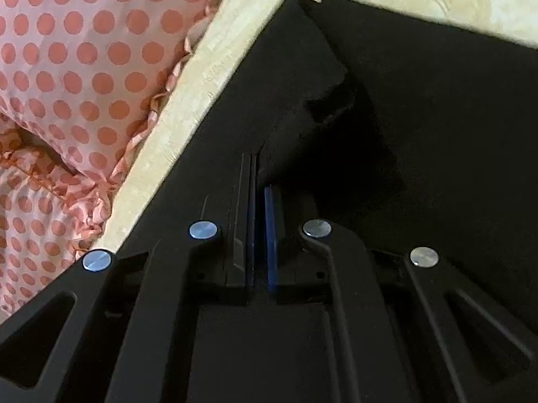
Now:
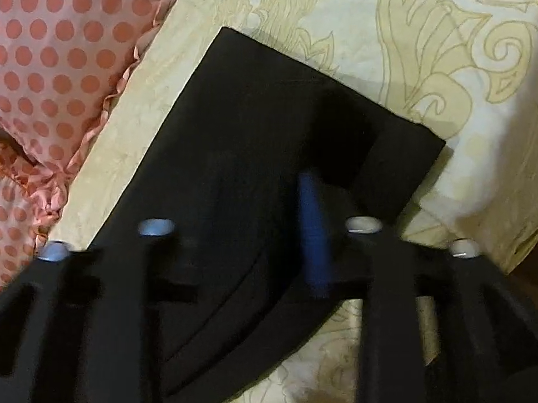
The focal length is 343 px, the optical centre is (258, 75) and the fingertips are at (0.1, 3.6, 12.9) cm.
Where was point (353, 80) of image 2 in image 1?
[531, 35]
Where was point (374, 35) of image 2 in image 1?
out of view
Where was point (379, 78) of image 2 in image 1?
out of view
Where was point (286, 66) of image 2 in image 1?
[416, 30]
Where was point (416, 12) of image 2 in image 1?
out of view
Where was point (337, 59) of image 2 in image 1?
[497, 11]
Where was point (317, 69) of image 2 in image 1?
[468, 27]
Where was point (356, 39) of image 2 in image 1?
out of view
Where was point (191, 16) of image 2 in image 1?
out of view
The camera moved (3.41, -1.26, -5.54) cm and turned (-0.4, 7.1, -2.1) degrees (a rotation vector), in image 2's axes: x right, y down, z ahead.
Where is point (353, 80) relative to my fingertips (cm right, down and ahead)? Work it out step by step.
Match in image 1: (531, 35)
Lens distortion: too large to triangulate
Depth by eye ≈ 14.8 cm
Right of the camera = (x - centre x) * depth / focal length = (353 - 258) * 14.8 / 343 = 4.1 cm
Down from the camera = (y - centre y) * depth / focal length = (80 - 75) * 14.8 / 343 = 0.2 cm
Offset = (right, down, depth) - fingertips = (4.1, 0.2, 14.8) - (0.1, 3.6, 12.9) = (4.0, -3.4, 1.9) cm
Between the fingers? no
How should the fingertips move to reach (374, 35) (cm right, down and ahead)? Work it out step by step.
Match in image 1: out of view, so can't triangulate
Depth by eye ≈ 14.8 cm
Right of the camera ≈ 5.2 cm
Down from the camera ≈ -1.8 cm
Offset = (right, down, depth) - fingertips = (5.2, -1.8, 14.8) - (0.1, 3.6, 12.9) = (5.1, -5.4, 1.9) cm
Between the fingers? no
